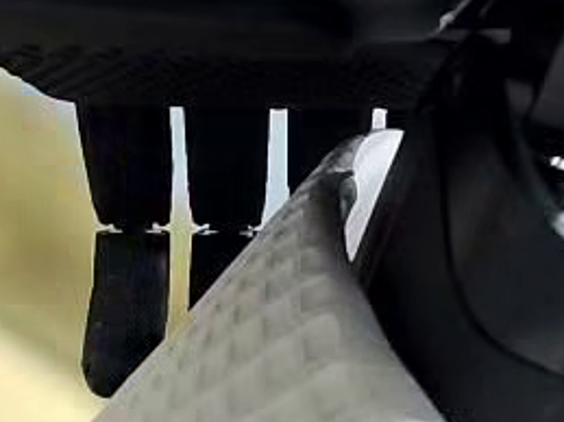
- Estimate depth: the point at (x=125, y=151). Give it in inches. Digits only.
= 5.1
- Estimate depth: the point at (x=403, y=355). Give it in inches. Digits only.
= 2.7
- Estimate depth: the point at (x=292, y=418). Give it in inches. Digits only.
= 2.4
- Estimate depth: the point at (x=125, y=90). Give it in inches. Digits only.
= 3.4
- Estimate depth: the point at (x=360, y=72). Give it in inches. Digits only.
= 3.0
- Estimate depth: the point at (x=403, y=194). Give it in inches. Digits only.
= 2.7
